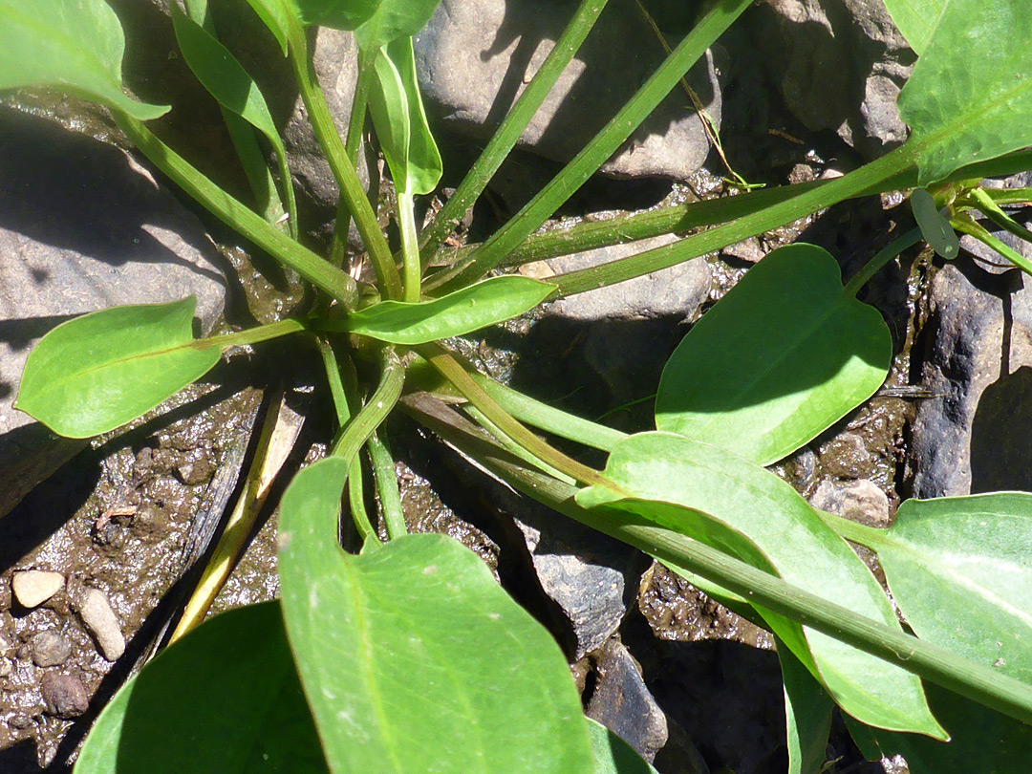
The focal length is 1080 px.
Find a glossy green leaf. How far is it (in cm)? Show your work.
Location: (787, 556)
Edges: (645, 433), (939, 726)
Span in the image = √((939 - 645)² + (726 - 433)²) = 415 px
Physical span ≈ 8.8 cm
Depth = focal length · physical span / span in the image = 1080 · 8.8 / 415 = 22.9 cm
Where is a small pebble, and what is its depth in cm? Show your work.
Location: (102, 623)
Edges: (87, 590), (118, 658)
Span in the image = √((118 - 87)² + (658 - 590)²) = 75 px
Physical span ≈ 1.8 cm
Depth = focal length · physical span / span in the image = 1080 · 1.8 / 75 = 25.9 cm
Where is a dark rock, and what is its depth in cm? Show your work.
Location: (627, 701)
Edges: (601, 648), (654, 758)
Span in the image = √((654 - 601)² + (758 - 648)²) = 122 px
Physical span ≈ 3.3 cm
Depth = focal length · physical span / span in the image = 1080 · 3.3 / 122 = 29.2 cm
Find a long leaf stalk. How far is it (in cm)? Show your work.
Location: (344, 167)
Edges: (288, 14), (396, 297)
Span in the image = √((396 - 288)² + (297 - 14)²) = 303 px
Physical span ≈ 6.5 cm
Depth = focal length · physical span / span in the image = 1080 · 6.5 / 303 = 23.2 cm
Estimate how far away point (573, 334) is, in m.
0.301
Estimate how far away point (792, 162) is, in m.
0.325
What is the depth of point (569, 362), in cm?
30.3
